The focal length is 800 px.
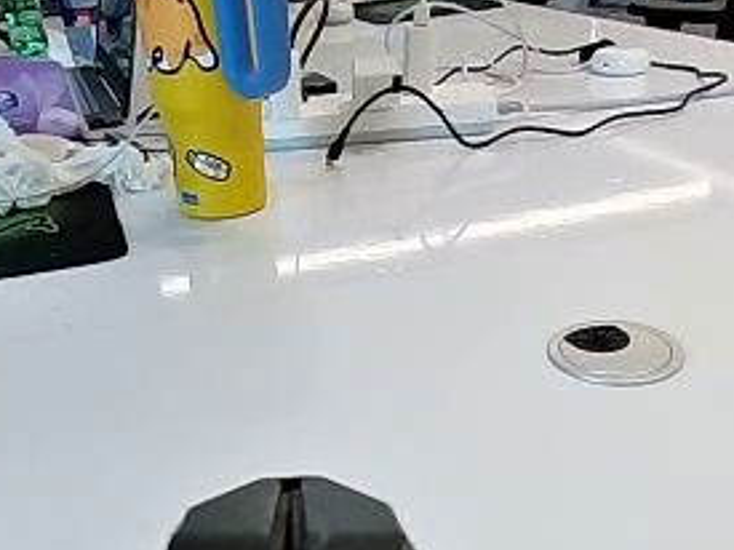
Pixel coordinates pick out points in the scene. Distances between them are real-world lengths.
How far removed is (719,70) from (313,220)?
0.56 meters

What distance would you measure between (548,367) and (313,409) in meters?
0.11

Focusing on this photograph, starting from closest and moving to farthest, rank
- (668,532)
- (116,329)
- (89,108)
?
1. (668,532)
2. (116,329)
3. (89,108)

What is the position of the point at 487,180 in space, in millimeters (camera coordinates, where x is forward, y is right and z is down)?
(663, 90, -68)

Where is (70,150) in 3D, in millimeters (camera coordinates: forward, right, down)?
(725, -261, -107)

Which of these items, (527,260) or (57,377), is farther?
(527,260)

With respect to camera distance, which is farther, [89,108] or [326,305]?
[89,108]

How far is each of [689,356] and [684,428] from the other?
63 mm

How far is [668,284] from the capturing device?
18.38 inches

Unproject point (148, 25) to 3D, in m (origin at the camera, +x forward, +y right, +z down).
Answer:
(0.577, -0.148, -0.163)

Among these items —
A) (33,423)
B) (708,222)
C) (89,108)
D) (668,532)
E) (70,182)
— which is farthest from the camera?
(89,108)

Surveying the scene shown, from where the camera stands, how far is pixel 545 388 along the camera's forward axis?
36.9cm

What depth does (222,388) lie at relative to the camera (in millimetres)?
380

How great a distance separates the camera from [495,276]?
0.49 meters

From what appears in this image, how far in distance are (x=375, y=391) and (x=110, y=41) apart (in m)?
1.02

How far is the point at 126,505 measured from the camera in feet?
0.97

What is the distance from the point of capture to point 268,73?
1.837 feet

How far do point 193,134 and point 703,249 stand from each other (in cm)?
34.0

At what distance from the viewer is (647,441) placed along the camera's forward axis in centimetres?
32.9

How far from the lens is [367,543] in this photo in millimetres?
76

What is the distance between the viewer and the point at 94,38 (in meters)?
1.29

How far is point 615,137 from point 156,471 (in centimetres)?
56.1

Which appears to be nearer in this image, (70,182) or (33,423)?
(33,423)
